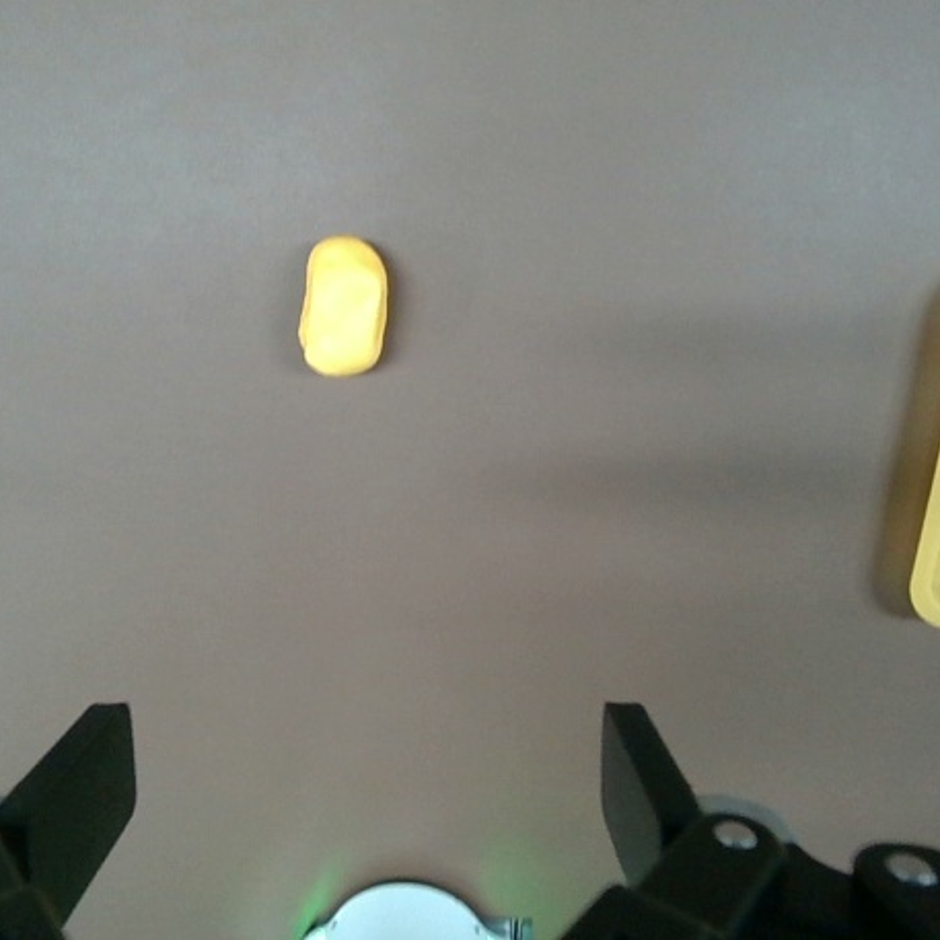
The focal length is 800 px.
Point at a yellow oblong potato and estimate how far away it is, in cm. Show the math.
Pixel: (342, 321)
Endpoints: (336, 374), (353, 237)
Span in the image = √((353 - 336)² + (374 - 237)²) = 138 px
Actual span ≈ 9.0 cm
Depth = focal length · actual span / span in the image = 800 · 9.0 / 138 = 52.2 cm
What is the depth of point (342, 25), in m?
0.516
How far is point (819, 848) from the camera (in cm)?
65.4
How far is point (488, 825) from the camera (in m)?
0.667
